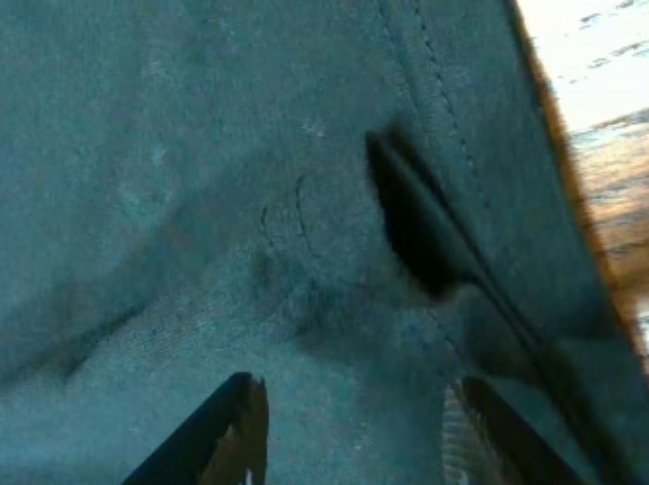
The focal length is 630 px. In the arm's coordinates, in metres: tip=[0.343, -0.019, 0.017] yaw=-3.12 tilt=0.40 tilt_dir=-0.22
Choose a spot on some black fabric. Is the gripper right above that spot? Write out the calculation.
Black fabric: at (88, 34)
Spot straight below the gripper: (404, 324)
Gap right in the picture: about -0.069 m
Gap up in the picture: about 0.050 m
Picture right, in the arm's axes = (cos(yaw), sin(yaw)) = (cos(-3.12), sin(-3.12)) = (-1.000, -0.022)
Picture up, in the arm's axes = (-sin(yaw), cos(yaw)) = (0.022, -1.000)
Move = gap right * picture right + gap up * picture up = -0.069 * (-1.000, -0.022) + 0.050 * (0.022, -1.000) = (0.070, -0.048) m
Goal = tip + move = (0.343, -0.019) + (0.070, -0.048) = (0.413, -0.067) m
Distance to move = sqrt(0.070^2 + (-0.048)^2) = 0.085 m
Lined up (within 0.02 m)? 0.085 >= 0.02, so no
